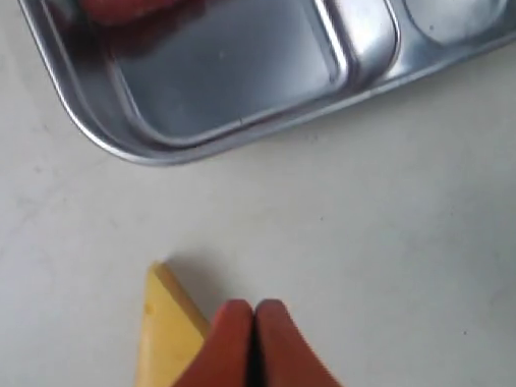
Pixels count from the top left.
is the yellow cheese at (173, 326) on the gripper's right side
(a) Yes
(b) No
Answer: b
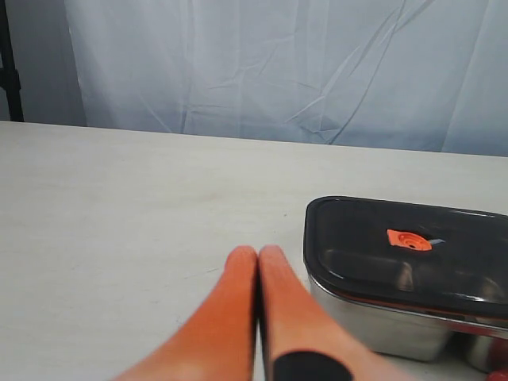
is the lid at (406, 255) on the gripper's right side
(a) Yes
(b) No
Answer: a
